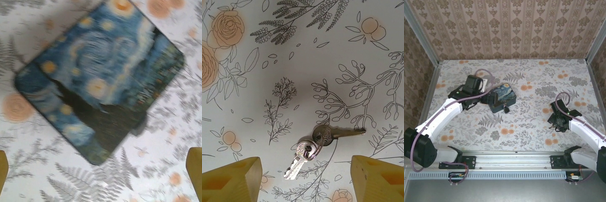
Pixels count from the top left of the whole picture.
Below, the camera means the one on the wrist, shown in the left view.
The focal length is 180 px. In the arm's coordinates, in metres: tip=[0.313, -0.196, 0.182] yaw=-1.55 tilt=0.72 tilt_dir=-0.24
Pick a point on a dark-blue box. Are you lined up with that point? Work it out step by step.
Dark-blue box: pixel (101, 76)
Where the gripper would land if lowered vertically: (76, 146)
Offset right in the picture ~ 0.026 m
Offset up in the picture ~ 0.073 m
Picture right, in the arm's axes = (cos(yaw), sin(yaw)) = (cos(-1.55), sin(-1.55)) = (0.021, -1.000)
Picture up, in the arm's axes = (-sin(yaw), cos(yaw)) = (1.000, 0.021)
Move = offset right * picture right + offset up * picture up = 0.026 * (0.021, -1.000) + 0.073 * (1.000, 0.021) = (0.074, -0.024) m
Target = tip + move = (0.313, -0.196) + (0.074, -0.024) = (0.387, -0.220) m
Length of the move = sqrt(0.074**2 + (-0.024)**2) = 0.078 m
Lined up (within 0.02 m)? 0.078 >= 0.02, so no
